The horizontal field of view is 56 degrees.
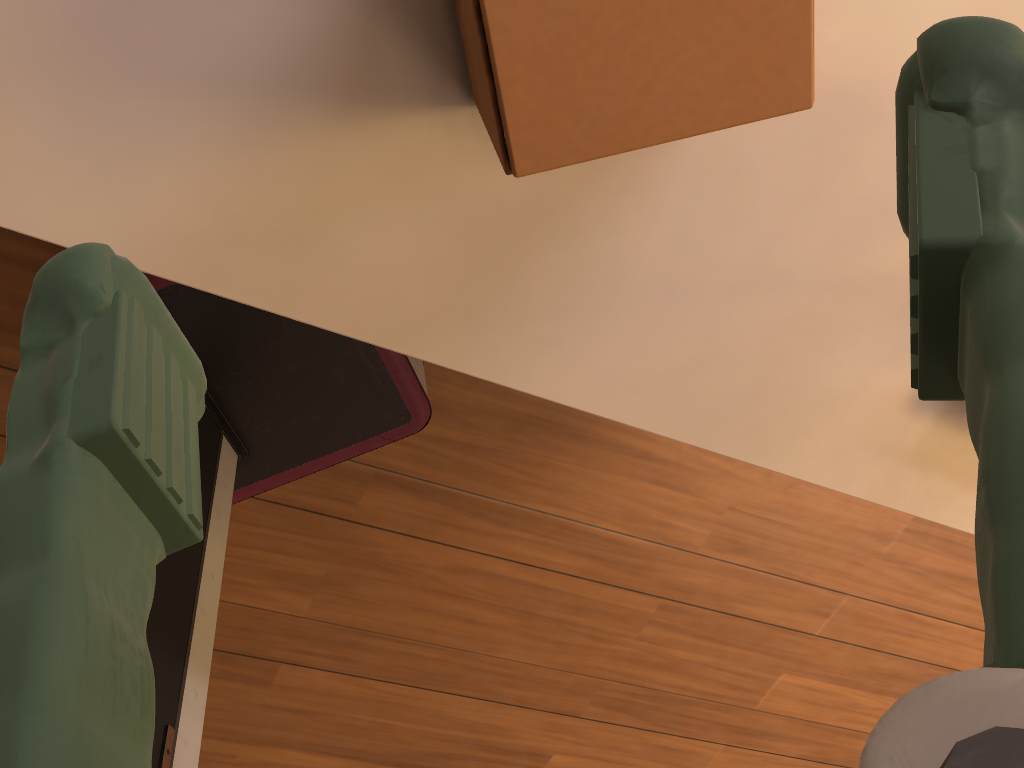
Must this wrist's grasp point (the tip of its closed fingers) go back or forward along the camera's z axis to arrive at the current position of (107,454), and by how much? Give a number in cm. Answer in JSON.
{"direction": "back", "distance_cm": 2.6}

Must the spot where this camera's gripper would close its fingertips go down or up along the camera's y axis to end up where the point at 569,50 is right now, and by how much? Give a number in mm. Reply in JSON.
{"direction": "up", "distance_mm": 122}

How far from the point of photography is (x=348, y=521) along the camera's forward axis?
1.78 m

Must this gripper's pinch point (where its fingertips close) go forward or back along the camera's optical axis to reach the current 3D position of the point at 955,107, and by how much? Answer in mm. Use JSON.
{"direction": "back", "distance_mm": 28}

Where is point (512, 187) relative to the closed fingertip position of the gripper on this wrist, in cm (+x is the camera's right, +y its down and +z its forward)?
(0.0, -9.4, 43.6)

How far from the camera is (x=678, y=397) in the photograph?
2.209ft

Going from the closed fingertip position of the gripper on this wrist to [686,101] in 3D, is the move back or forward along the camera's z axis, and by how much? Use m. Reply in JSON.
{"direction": "forward", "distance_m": 0.303}

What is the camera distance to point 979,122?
10.3cm

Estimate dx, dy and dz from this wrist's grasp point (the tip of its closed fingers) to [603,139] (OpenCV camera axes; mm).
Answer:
(42, -90, 306)

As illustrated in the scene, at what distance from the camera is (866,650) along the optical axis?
87.72 inches

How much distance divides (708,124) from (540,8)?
9.6 centimetres

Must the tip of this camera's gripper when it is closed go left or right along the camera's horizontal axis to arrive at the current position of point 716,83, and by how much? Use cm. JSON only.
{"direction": "right", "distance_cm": 9.2}

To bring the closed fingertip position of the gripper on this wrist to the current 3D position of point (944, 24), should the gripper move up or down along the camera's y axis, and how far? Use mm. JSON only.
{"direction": "up", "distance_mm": 19}

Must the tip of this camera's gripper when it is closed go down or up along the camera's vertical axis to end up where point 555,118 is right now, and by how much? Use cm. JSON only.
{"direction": "up", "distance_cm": 9.7}

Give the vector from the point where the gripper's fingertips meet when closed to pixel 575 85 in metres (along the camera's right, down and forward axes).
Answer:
(0.028, -0.110, 0.291)

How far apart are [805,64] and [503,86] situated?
0.14 m

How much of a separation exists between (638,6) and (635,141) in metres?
0.06

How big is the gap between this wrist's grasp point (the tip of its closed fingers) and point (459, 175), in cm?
43.9

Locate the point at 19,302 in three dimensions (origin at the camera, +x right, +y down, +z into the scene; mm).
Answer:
(-740, -123, 1450)

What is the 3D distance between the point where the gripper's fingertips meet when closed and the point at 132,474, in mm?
59
